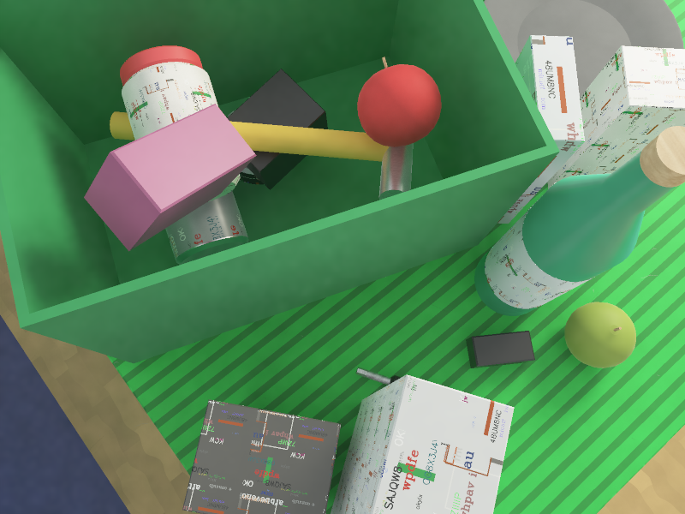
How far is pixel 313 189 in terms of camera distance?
0.619 meters

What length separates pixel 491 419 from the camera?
259 mm

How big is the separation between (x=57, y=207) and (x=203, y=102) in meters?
0.151

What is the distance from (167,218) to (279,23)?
0.892ft

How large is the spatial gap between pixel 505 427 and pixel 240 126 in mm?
358

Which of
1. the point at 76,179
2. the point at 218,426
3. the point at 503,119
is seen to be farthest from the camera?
the point at 76,179

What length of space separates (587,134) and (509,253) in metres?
0.154

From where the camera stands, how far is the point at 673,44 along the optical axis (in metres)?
0.670

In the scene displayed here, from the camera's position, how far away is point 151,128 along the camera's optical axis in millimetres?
459

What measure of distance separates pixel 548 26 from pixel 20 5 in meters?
0.572

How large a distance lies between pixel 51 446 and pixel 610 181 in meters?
1.152

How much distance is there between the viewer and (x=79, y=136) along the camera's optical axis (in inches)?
23.94

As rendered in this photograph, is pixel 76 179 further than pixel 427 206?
Yes

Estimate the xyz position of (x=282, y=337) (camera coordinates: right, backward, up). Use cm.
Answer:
(-6.1, -57.4, -8.2)

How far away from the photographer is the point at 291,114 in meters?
0.527

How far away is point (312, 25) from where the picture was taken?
571mm

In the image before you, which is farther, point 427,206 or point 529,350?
point 529,350

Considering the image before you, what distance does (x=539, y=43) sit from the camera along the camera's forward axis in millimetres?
461

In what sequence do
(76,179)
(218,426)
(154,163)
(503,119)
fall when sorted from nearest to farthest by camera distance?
(154,163)
(218,426)
(503,119)
(76,179)

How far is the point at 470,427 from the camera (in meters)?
0.257

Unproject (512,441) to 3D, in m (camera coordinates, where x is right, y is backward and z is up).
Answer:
(0.168, -0.553, -0.182)

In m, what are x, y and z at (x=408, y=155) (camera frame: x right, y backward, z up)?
(0.058, -0.493, 0.089)

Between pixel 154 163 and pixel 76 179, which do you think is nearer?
pixel 154 163
